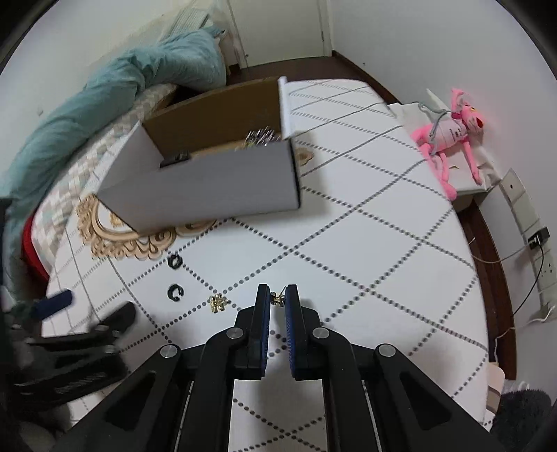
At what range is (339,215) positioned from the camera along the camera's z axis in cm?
16.8

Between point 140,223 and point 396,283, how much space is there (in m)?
0.231

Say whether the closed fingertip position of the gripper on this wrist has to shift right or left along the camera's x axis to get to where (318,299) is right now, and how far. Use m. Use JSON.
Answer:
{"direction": "right", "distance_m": 0.026}

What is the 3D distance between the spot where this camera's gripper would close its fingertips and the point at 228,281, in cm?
4.7

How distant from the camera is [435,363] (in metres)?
0.098

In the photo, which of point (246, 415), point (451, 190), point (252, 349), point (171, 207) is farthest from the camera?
point (451, 190)

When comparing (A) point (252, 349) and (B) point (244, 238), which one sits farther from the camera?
(B) point (244, 238)

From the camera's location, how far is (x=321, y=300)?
139 millimetres

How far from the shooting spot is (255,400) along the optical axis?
0.367 feet

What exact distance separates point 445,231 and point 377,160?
96mm

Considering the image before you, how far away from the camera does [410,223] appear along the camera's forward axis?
0.499 ft

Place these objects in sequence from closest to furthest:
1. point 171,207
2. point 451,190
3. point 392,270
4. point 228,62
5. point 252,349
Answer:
point 252,349 < point 392,270 < point 171,207 < point 451,190 < point 228,62

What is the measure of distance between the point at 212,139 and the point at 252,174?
0.137 metres

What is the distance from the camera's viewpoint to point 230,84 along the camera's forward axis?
4.744ft

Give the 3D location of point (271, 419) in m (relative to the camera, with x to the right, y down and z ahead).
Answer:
(-0.004, 0.121, 0.104)

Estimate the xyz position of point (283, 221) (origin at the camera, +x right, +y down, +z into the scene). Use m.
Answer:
(0.005, -0.012, 0.174)

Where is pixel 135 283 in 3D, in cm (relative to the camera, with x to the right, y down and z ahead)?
(-13.6, 4.6, 17.0)

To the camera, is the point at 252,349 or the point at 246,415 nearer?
the point at 252,349

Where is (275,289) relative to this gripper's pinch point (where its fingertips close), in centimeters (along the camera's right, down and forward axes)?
(-0.2, 0.1, 1.9)

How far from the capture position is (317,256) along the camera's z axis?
0.155 m

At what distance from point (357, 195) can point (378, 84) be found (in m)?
1.365

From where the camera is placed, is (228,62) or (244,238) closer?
(244,238)

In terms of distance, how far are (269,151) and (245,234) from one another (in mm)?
75

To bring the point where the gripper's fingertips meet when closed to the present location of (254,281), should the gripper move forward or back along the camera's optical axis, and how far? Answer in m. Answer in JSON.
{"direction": "forward", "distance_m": 0.025}

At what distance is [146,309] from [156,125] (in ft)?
0.679

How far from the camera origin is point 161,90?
23.82 inches

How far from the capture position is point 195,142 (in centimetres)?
23.5
